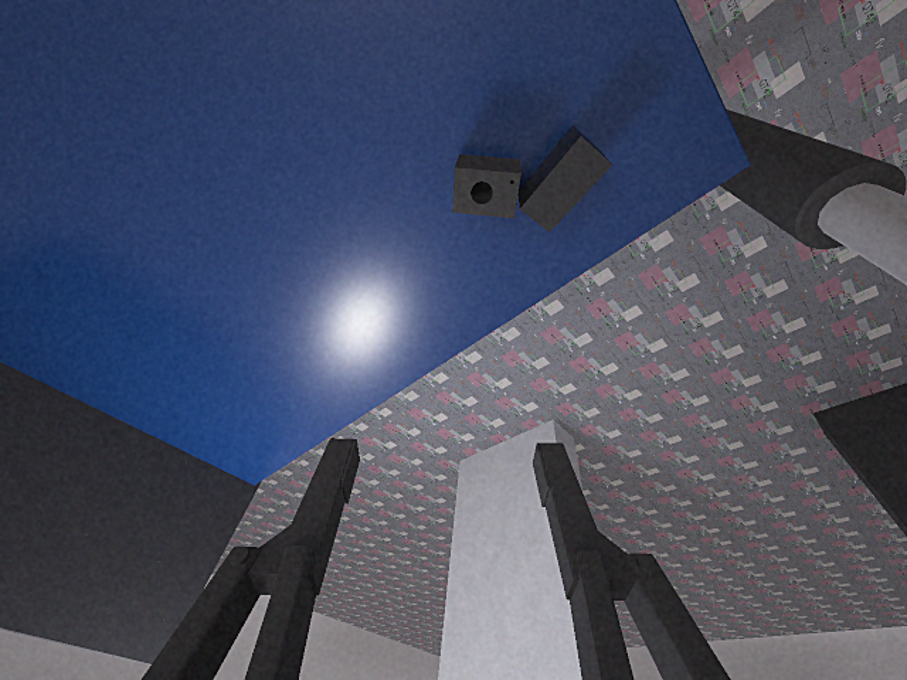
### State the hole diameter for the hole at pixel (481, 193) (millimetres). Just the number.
22

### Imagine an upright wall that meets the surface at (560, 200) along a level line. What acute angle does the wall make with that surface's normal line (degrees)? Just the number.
0

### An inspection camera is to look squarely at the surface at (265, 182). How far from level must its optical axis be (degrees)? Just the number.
90

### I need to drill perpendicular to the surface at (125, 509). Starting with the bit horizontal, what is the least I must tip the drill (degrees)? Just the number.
0

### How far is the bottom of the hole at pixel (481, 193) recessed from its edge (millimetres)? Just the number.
36

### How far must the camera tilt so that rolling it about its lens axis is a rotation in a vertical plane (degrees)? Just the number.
50

